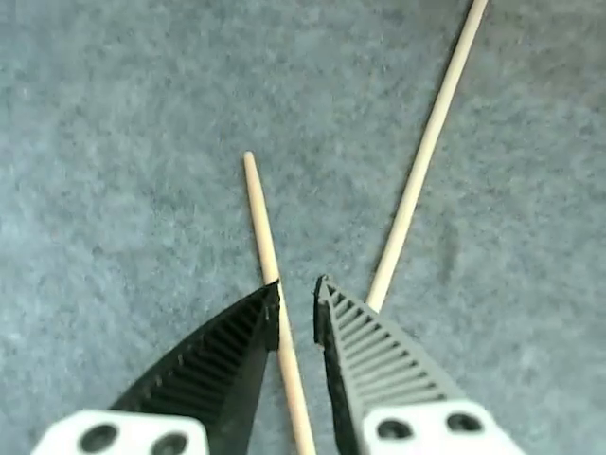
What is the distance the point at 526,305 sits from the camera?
0.15 m

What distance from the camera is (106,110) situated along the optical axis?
177 millimetres

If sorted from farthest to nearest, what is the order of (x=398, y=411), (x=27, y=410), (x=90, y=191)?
(x=90, y=191), (x=27, y=410), (x=398, y=411)

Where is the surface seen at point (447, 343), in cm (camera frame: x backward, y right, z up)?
(-14.7, 4.9, -4.0)

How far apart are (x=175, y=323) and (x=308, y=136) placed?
0.285ft

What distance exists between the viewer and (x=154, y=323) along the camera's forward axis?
15.2 cm

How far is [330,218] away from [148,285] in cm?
7.1

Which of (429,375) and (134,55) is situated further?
(134,55)

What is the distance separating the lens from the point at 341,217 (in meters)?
0.16

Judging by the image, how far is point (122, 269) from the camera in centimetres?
15.8

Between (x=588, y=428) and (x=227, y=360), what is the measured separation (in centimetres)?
12.3

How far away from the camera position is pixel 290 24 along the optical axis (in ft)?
0.61

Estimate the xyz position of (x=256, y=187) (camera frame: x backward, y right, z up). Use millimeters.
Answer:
(-164, -18, 15)

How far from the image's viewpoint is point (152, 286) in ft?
0.51

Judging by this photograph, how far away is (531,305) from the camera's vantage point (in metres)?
0.15

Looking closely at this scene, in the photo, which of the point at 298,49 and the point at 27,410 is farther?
the point at 298,49

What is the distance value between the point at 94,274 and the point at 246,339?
3.33 inches

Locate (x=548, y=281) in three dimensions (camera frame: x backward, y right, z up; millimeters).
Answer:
(-152, 87, -19)

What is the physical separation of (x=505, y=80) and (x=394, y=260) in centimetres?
9.0

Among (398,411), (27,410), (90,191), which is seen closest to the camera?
(398,411)

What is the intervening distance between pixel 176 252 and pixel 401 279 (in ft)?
0.27

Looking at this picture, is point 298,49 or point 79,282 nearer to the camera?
point 79,282

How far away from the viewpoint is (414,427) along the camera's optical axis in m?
0.07
